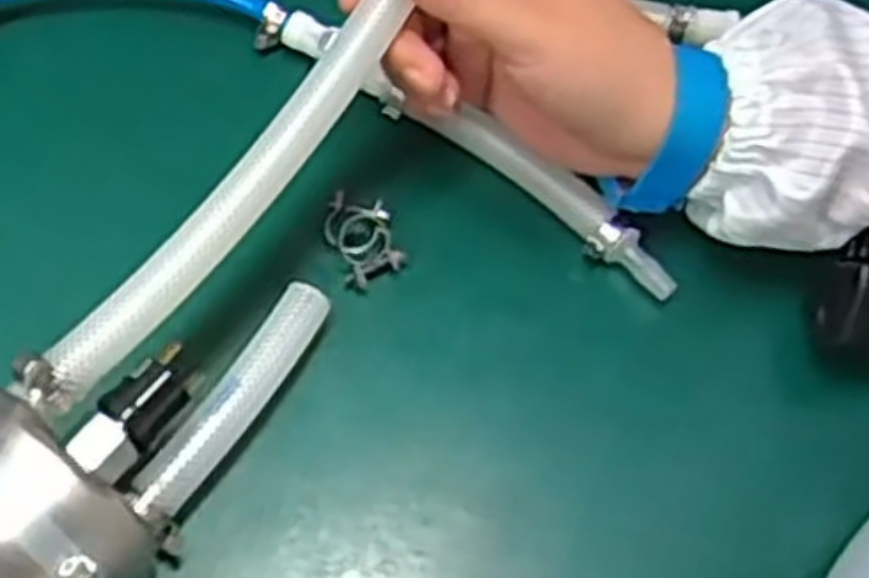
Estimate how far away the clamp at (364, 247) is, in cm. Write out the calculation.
Edges: (337, 190), (379, 276)
Real size ≈ 3.8 cm
Size in pixels = √((379 − 337)² + (276 − 190)²) = 96 px
Focal length ≈ 1190 px
Distance = focal length × real size ÷ size in pixels = 1190 × 3.8 ÷ 96 = 47.1 cm
